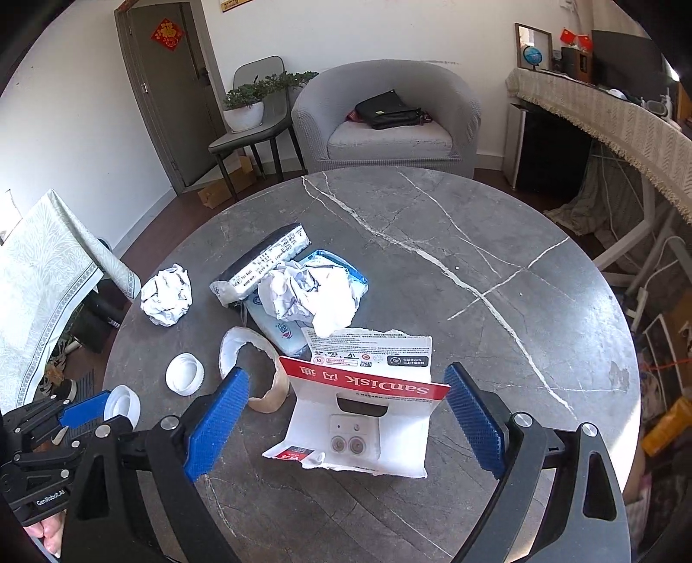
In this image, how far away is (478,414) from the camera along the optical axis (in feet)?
0.246

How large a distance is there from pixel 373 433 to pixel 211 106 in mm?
2980

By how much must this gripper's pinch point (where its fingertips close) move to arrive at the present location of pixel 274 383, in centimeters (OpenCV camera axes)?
(-4.0, 1.4, 0.6)

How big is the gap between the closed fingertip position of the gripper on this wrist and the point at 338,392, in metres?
0.014

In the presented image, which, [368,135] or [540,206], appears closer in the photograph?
[368,135]

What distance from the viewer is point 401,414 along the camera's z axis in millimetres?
129

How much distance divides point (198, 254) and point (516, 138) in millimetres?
1490

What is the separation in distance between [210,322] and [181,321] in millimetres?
36

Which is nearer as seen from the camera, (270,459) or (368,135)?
(270,459)

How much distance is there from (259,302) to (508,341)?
6.54 inches

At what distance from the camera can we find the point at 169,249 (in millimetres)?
1310

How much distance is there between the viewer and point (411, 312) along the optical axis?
6.87 inches

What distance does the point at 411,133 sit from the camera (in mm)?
868

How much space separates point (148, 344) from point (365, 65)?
1462 millimetres

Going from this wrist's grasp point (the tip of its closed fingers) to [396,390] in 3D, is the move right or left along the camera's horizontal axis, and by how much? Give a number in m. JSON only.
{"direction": "right", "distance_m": 0.021}

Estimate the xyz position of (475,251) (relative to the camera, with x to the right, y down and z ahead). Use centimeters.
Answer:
(10.8, -3.3, 20.2)

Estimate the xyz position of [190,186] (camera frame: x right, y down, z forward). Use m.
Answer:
(-1.440, -0.986, 2.033)

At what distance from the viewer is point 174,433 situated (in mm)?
61

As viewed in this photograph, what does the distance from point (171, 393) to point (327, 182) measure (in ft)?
0.949

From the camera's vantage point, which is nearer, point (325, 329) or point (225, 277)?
point (325, 329)

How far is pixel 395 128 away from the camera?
0.921 metres

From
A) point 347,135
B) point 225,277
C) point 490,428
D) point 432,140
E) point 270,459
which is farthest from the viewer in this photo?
point 347,135

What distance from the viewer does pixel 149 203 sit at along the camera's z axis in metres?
1.671

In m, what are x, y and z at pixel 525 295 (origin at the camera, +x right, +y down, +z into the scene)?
(0.135, 0.002, 0.166)

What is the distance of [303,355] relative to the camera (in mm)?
167

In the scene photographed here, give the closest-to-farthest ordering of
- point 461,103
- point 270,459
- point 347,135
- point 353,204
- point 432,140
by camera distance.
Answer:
1. point 270,459
2. point 353,204
3. point 461,103
4. point 432,140
5. point 347,135

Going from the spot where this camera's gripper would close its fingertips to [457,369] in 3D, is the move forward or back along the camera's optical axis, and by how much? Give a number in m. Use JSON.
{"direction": "back", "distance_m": 0.030}
